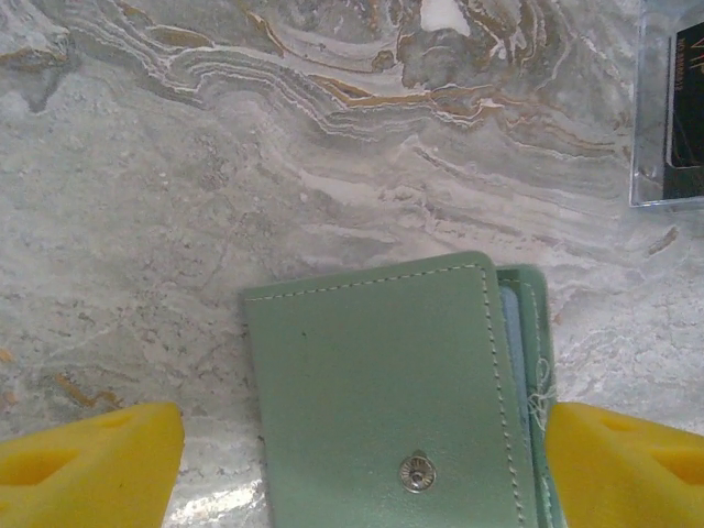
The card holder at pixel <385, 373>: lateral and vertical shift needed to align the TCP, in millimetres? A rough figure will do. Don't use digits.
right five millimetres and up one millimetre
